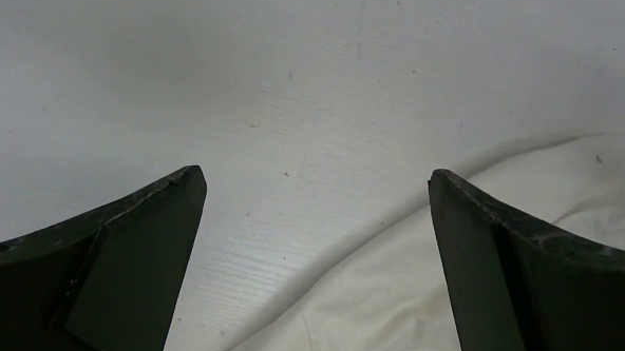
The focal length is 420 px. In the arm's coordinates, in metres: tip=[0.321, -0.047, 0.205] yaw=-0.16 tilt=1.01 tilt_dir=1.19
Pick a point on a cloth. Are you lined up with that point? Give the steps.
Cloth: at (374, 322)
Going straight down, the gripper lands at: (247, 172)
Gap right in the picture ≈ 0.103 m
Gap up in the picture ≈ -0.122 m
Picture right, in the arm's axes = (cos(yaw), sin(yaw)) = (cos(-0.16), sin(-0.16)) = (0.987, -0.159)
Picture up, in the arm's axes = (-sin(yaw), cos(yaw)) = (0.159, 0.987)
Move = gap right × picture right + gap up × picture up = 0.103 × (0.987, -0.159) + (-0.122) × (0.159, 0.987) = (0.082, -0.137) m
New position = tip + move = (0.321, -0.047) + (0.082, -0.137) = (0.403, -0.184) m
Length of the move = √(0.082² + (-0.137)²) = 0.160 m
Lined up (within 0.02 m)? 0.160 ≥ 0.02, so no
